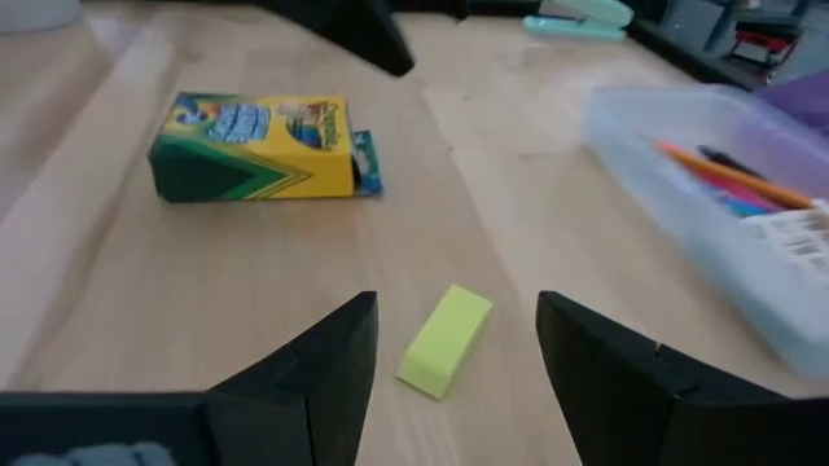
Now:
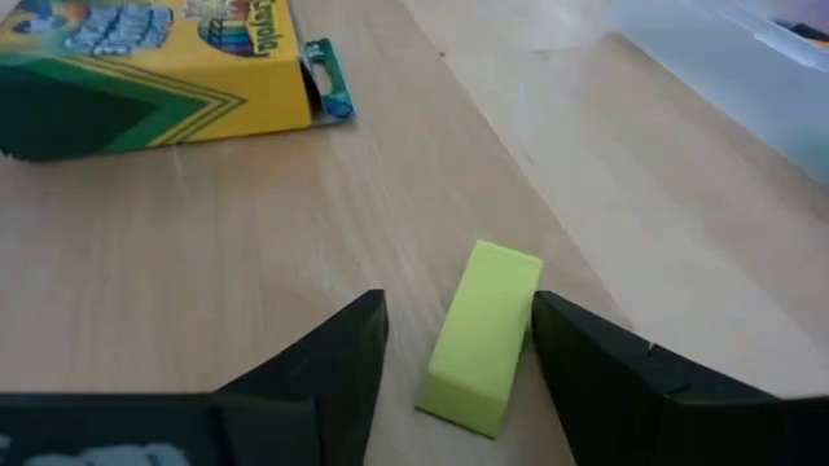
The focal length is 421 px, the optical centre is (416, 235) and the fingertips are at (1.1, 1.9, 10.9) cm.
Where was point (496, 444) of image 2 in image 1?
[441, 404]
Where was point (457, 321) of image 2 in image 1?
[429, 330]
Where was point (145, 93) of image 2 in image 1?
[249, 167]
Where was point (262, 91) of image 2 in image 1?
[323, 171]
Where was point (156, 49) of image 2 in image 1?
[261, 140]
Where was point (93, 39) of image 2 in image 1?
[225, 131]
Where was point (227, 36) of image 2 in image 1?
[305, 132]
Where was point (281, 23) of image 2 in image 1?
[341, 126]
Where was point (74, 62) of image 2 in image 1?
[211, 145]
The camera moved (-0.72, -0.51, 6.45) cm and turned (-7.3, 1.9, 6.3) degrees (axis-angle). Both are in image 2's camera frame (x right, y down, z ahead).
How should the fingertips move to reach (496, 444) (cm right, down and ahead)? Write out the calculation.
Match in image 1: (441, 404)
Lens distortion: small
With the camera's turn undone = (441, 404) rotated by (7.3, -1.9, -6.3) degrees = (441, 341)
Shift in y = 341 − 444 = -103 px
Pixels from centre = 341 − 235 = 106 px
Depth = (focal length × move down − pixels from centre × move ahead) ÷ shift = (421 × (-0.51) − 106 × 6.45) ÷ (-103) = (-214.71 − 683.7) ÷ (-103) = -898.41 ÷ (-103) = 8.7 cm
Right of the camera = (x − centre x) × depth ÷ focal length = (496 − 416) × 8.7 ÷ 421 = 1.7 cm
Down from the camera = (y − centre y) × depth ÷ focal length = (444 − 235) × 8.7 ÷ 421 = 4.3 cm
Offset = (right, down, depth) − fingertips = (1.7, 4.3, 8.7) − (1.1, 1.9, 10.9) = (0.6, 2.4, -2.2) cm
Would the fingertips close on that exact spot? maybe
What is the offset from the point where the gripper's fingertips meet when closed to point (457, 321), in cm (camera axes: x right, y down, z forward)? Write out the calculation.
Match in image 1: (429, 330)
Lens distortion: small
With the camera's turn undone = (429, 330) rotated by (7.3, -1.9, -6.3) degrees = (422, 274)
Shift in y = 274 − 321 = -47 px
Pixels from centre = 274 − 235 = 39 px
Depth = (focal length × move down − pixels from centre × move ahead) ÷ shift = (421 × (-0.51) − 39 × 6.45) ÷ (-47) = (-214.71 − 251.55) ÷ (-47) = -466.26 ÷ (-47) = 9.9 cm
Right of the camera = (x − centre x) × depth ÷ focal length = (457 − 416) × 9.9 ÷ 421 = 1.0 cm
Down from the camera = (y − centre y) × depth ÷ focal length = (321 − 235) × 9.9 ÷ 421 = 2.0 cm
Offset = (right, down, depth) − fingertips = (1.0, 2.0, 9.9) − (1.1, 1.9, 10.9) = (-0.1, 0.1, -1.0) cm
Would the fingertips close on that exact spot? yes
